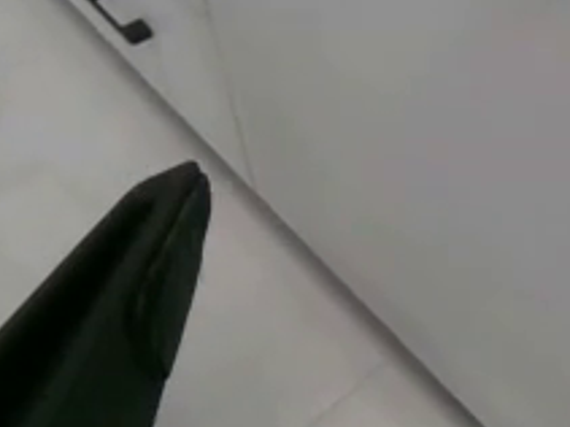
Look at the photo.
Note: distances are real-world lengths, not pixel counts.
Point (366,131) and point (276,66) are 10.0 cm apart.
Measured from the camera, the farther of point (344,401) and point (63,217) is point (63,217).
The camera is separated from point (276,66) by 61.0 cm.
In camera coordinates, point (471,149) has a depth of 43.5 cm.
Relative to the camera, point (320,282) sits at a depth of 88.6 cm.
